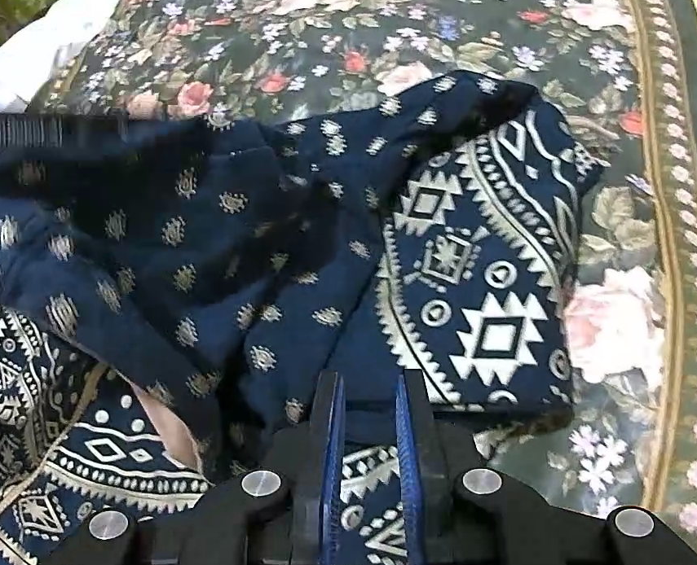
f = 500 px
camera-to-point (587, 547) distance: 6.2cm
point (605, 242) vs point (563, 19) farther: point (563, 19)
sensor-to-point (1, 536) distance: 20.9cm
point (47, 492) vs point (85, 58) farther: point (85, 58)
